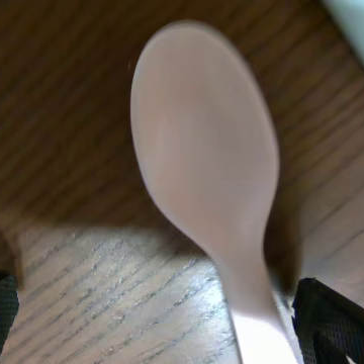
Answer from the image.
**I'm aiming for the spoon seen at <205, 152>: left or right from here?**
Right.

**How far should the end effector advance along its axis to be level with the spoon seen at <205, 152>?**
8 millimetres in the pointing direction.

